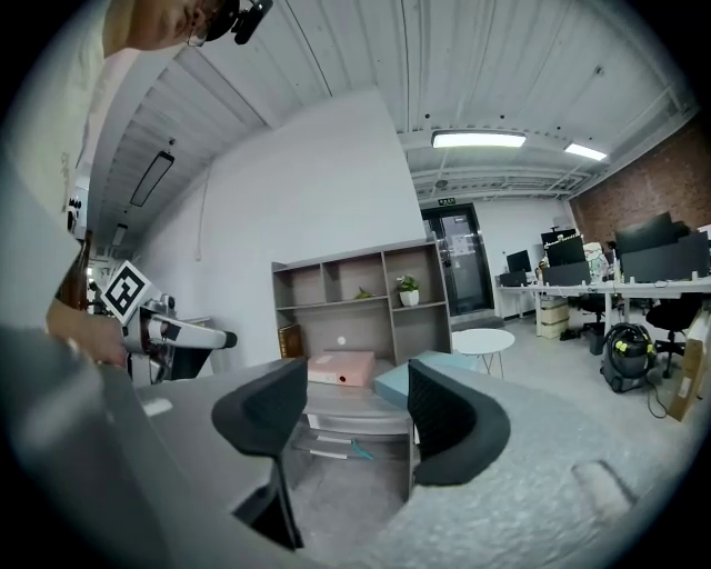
the pink binder at 343,367 further from lens than the surface at 232,210
Reply YES or NO.
Answer:
NO.
For this image, is the light-blue binder at 401,381 less than 37 in away from the camera? Reply YES or NO.
Answer:
YES.
Does the camera see the surface at 489,312 from a shorter distance than the surface at 246,183? Reply YES or NO.
Answer:
NO.
closer to camera: the surface at 363,400 or the surface at 500,240?
Answer:
The surface at 363,400.
Looking at this photo, what's the depth of the surface at 266,188? No need to be exact.
Answer:
Roughly 43 in.
Is the surface at 258,271 more distant from the camera than 60 in? Reply YES or NO.
Answer:
NO.
Roughly how far is the light-blue binder at 401,381 from the pink binder at 343,367 in the actual scene? No need to be exact.
Answer:
Roughly 11 in.
Kindly provide the distance between the surface at 363,400 and the surface at 232,210. No need to be exact.
Answer:
Roughly 63 in.
